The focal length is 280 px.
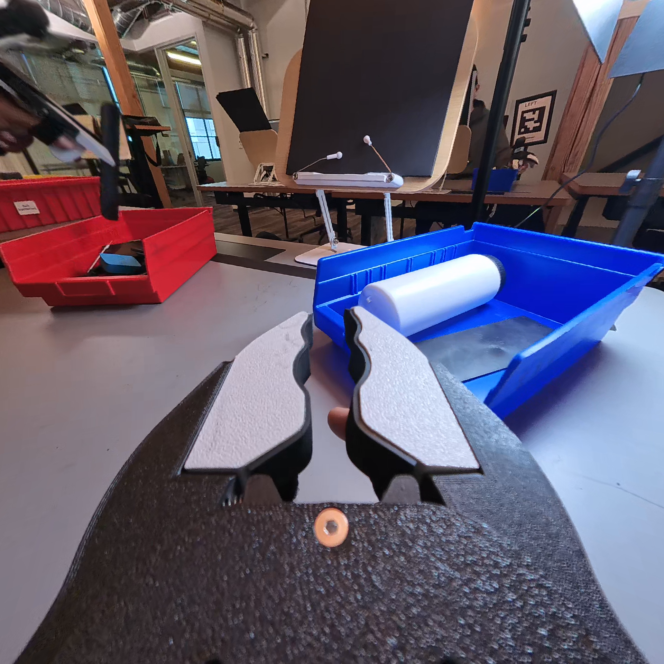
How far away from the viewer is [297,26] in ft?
12.89

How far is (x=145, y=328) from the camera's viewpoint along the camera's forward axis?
389 mm

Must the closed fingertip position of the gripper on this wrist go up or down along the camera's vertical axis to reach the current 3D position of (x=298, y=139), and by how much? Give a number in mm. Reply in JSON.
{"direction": "up", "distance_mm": 359}

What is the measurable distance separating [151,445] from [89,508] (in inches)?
7.73

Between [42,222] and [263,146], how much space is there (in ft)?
5.50

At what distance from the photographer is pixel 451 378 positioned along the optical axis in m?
0.09

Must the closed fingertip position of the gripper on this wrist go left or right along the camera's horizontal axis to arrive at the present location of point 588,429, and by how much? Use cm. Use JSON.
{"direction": "right", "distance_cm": 21.0}

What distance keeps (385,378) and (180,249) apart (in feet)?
1.73

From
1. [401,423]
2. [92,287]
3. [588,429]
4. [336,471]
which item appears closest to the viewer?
[401,423]

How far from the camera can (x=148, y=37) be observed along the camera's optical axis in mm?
4373

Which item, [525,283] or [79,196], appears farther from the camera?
[79,196]

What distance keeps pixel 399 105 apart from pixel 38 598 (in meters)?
0.63

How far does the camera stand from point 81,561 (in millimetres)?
48

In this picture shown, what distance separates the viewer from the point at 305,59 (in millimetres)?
508

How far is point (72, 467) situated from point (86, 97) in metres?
7.56

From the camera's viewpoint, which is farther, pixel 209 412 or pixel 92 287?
pixel 92 287

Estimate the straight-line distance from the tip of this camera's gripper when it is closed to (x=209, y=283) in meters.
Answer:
0.45

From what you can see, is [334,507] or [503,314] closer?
[334,507]

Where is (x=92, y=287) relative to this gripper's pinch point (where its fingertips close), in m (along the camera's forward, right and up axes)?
(0.274, -0.358, 0.058)

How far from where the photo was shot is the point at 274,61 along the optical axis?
428.7 cm

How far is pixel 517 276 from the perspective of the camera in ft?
1.28

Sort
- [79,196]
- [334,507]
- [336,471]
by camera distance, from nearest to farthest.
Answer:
[334,507]
[336,471]
[79,196]

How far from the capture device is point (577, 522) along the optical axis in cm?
17.3

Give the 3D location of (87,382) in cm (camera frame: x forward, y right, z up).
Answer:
(29.9, -26.2, -5.4)

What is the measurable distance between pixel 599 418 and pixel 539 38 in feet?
18.45

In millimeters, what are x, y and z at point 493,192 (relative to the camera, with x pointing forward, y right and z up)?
(1405, 814, 704)

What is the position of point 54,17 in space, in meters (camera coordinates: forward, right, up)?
(3.616, -3.607, 4.083)
